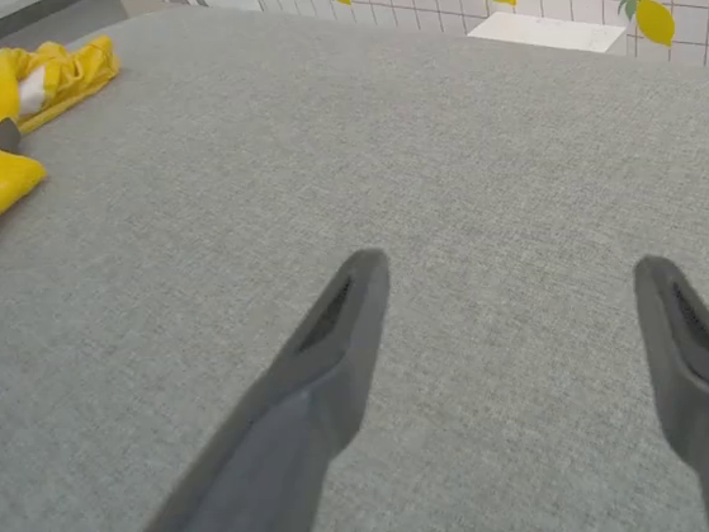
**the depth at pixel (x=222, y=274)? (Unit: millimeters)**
255

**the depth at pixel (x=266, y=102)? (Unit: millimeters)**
359

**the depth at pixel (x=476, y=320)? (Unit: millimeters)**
202

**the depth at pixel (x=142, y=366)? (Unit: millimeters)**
233

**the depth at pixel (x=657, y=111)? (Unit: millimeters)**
268

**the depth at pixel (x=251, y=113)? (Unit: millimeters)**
352

